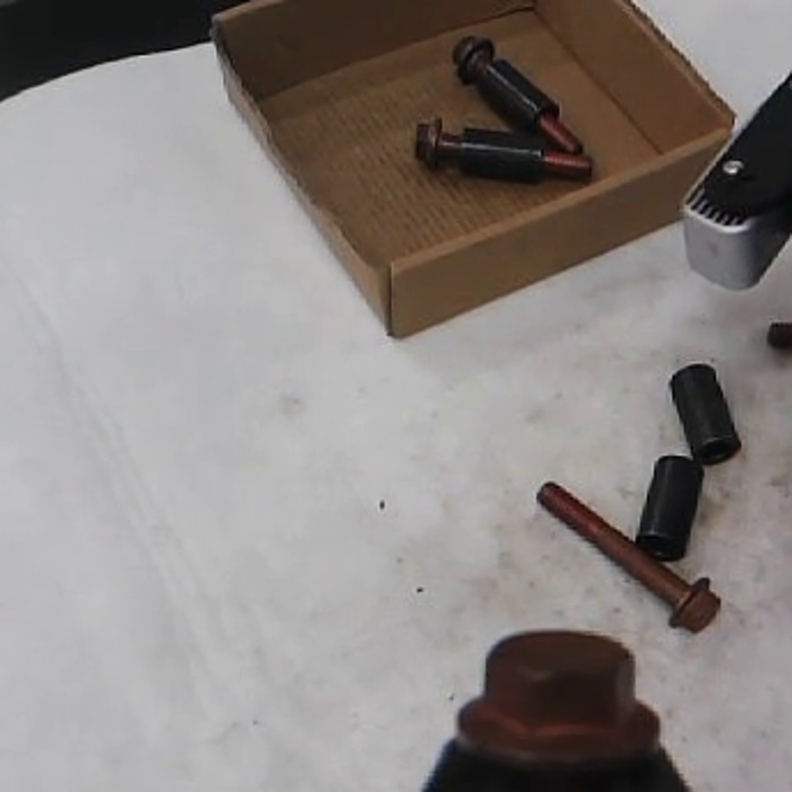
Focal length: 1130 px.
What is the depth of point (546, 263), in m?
0.443
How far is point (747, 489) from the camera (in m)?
0.406
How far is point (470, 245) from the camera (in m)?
0.407
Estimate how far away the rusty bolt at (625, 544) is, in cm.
39.7
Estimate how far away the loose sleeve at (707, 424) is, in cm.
41.4
